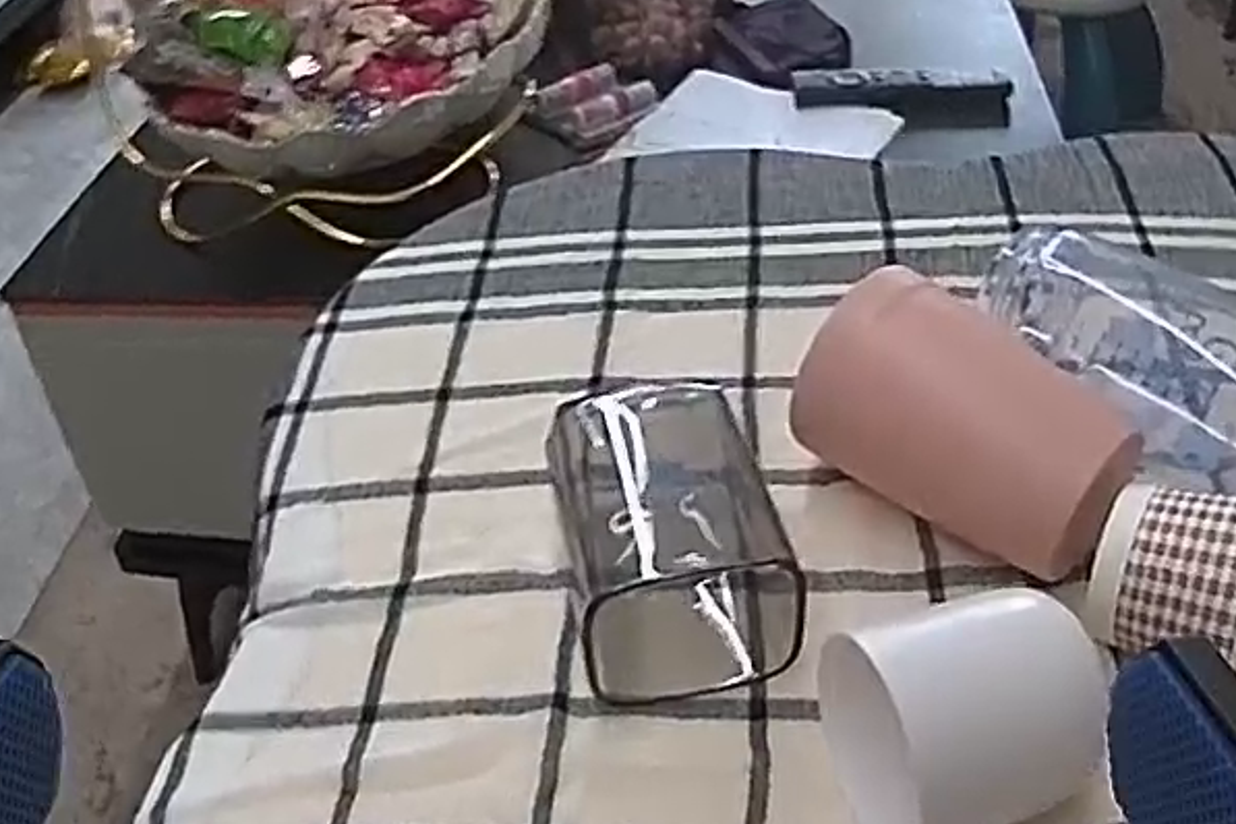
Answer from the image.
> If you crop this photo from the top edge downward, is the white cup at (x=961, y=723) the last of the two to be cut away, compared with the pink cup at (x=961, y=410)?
Yes
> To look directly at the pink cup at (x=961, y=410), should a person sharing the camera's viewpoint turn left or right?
Right
